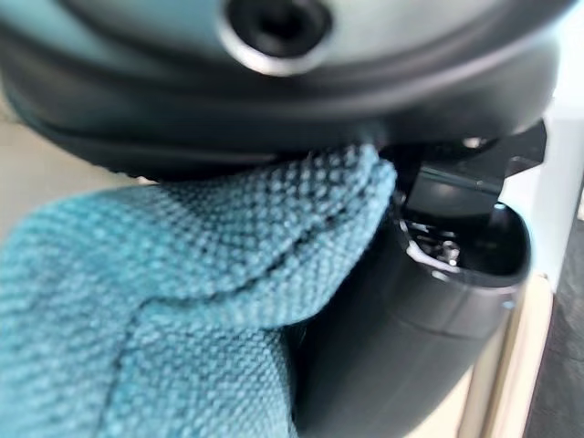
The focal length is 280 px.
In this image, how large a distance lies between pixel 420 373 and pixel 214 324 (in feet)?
0.17

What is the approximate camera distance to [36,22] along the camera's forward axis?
38 millimetres

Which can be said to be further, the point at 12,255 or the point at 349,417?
the point at 349,417

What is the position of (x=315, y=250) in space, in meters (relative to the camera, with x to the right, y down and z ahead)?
(0.002, 0.004, 0.056)

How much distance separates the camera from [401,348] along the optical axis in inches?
2.55

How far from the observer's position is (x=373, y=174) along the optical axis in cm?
5.4

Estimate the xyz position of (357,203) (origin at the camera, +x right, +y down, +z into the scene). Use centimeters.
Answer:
(1.0, -0.5, 5.5)

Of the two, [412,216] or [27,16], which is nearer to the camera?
[27,16]

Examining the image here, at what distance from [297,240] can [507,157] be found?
2.05 inches

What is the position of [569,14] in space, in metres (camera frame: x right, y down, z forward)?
(0.038, -0.031, 0.039)

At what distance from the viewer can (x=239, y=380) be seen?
2.54 inches

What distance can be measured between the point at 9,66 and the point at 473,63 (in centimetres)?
7.2

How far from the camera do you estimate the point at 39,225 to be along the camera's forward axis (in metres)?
0.05

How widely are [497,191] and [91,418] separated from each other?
0.10 m

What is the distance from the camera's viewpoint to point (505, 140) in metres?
0.06

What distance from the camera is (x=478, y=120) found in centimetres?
5.2

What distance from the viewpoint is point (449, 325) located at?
61 millimetres

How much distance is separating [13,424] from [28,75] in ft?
0.20

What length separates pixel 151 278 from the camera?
0.06m

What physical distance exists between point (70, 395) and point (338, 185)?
2.55 inches
